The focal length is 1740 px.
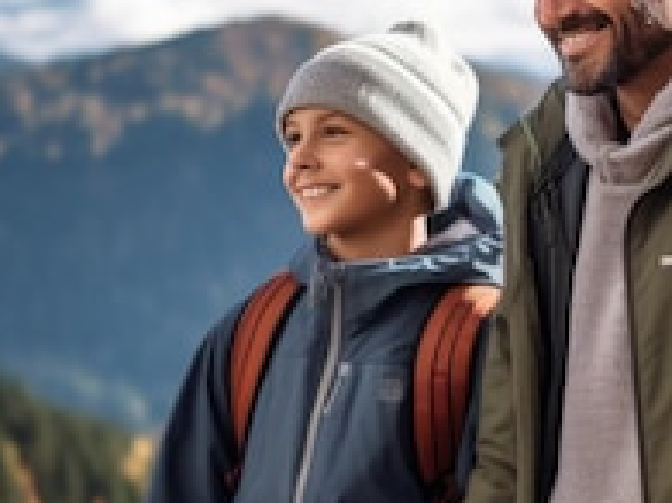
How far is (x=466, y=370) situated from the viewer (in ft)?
8.88

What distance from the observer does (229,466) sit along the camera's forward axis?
115 inches

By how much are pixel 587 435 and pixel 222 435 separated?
32.8 inches

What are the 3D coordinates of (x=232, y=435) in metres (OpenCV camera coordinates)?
(-0.17, 0.31, 2.92)

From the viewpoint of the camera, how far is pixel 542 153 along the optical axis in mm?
2436

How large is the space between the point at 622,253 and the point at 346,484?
0.65m

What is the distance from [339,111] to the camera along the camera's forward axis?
295 centimetres

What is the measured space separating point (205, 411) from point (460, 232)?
519 millimetres

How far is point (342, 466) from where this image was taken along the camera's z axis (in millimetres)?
2659

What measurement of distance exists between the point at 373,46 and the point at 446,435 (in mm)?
704

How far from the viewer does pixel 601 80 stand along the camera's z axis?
2.29 m

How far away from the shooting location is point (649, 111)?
220 cm

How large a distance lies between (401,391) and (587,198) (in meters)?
0.53

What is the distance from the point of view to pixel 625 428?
7.32 feet

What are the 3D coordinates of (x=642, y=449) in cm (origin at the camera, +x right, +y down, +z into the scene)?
(39, 25, 216)

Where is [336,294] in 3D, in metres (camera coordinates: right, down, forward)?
(0.00, 0.07, 2.80)

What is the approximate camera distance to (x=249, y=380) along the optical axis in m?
2.88

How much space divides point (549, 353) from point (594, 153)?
0.28m
